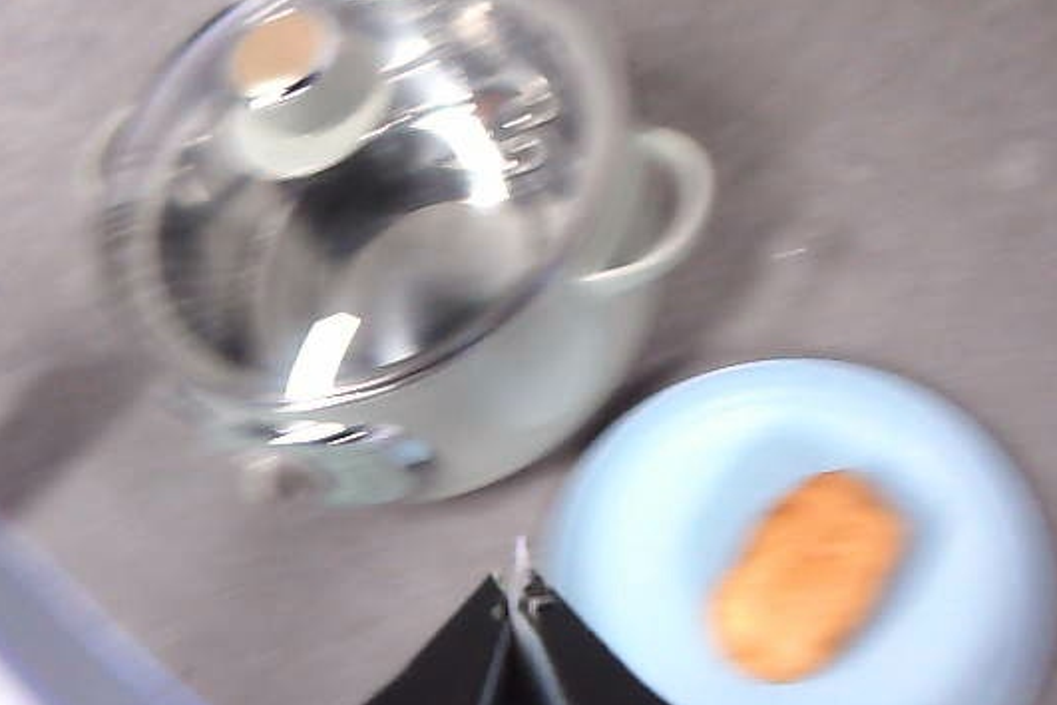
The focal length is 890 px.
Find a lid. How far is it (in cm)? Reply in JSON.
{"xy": [466, 100], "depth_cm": 46.3}
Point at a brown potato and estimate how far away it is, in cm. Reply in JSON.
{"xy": [807, 582], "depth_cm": 35.0}
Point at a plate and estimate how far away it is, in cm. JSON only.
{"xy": [934, 682], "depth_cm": 37.1}
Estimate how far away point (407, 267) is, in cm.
50.7
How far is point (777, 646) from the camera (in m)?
0.350
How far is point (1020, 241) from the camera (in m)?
0.437
